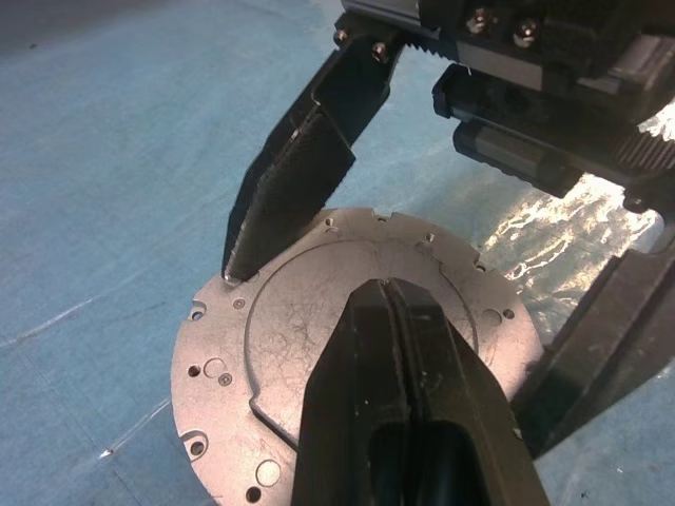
- Out of the point at column 565, row 267 and the point at column 585, row 477, which is closer in?
(A) the point at column 585, row 477
(B) the point at column 565, row 267
- (A) the point at column 585, row 477
- Looking at this photo, is the point at column 309, row 310 or the point at column 254, row 35 farther from where the picture was taken?
(A) the point at column 309, row 310
(B) the point at column 254, row 35
- (B) the point at column 254, row 35
- How far does the camera sit from the lid seen at column 284, row 358?
(A) 0.02 m
(B) 0.10 m
(C) 0.06 m
(D) 0.04 m
- (B) 0.10 m
- Need the farther of the point at column 207, row 198 and the point at column 469, row 119 from the camera.
(A) the point at column 207, row 198
(B) the point at column 469, row 119
- (A) the point at column 207, row 198
- Work out how far the point at column 256, row 302 is from the camera's viewpoint.
(A) 0.06 m
(B) 0.11 m
- (B) 0.11 m
- How far is it from the lid seen at column 284, row 358 over to the point at column 256, row 302?
(A) 0.02 m
(B) 0.07 m
(C) 0.15 m
(D) 0.04 m
- (A) 0.02 m
